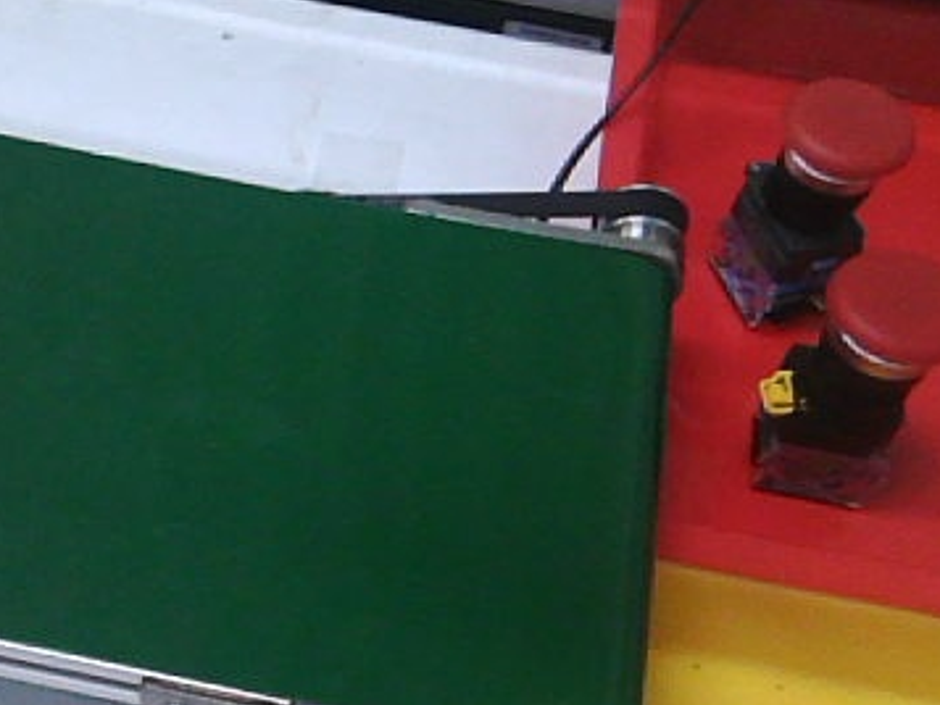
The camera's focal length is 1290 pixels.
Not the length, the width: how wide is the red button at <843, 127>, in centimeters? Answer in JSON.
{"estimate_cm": 3.6}
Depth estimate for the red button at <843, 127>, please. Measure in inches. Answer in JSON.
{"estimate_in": 14.8}
